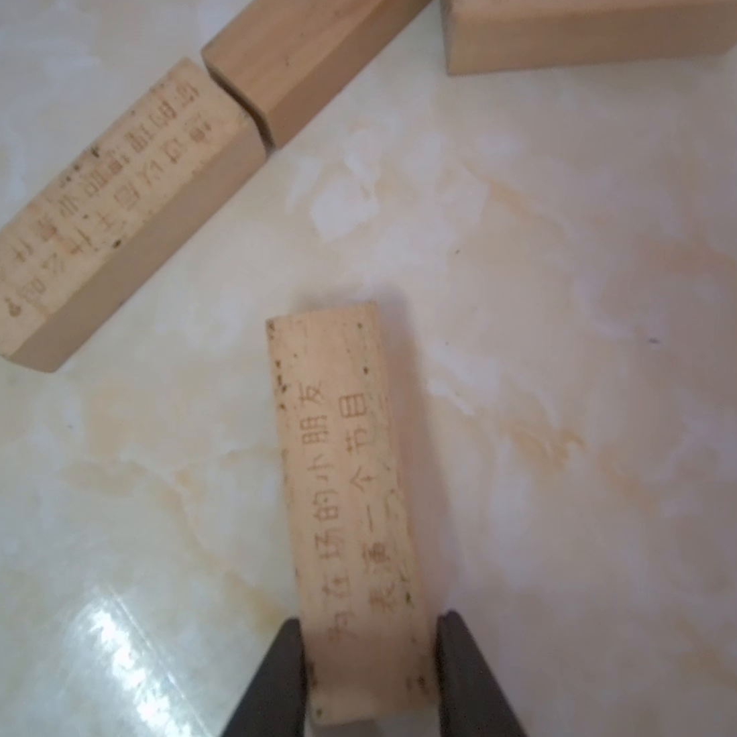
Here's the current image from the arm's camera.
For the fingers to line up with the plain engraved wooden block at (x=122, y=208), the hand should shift 2.2 in left.
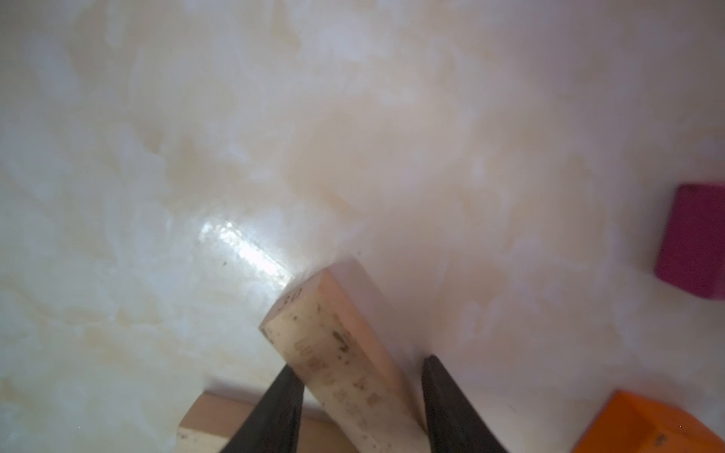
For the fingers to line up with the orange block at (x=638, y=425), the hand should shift 3.6 in right.
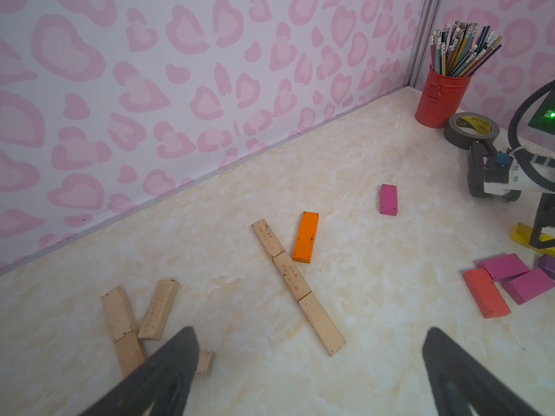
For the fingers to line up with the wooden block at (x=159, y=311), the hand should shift 8.3 in left.
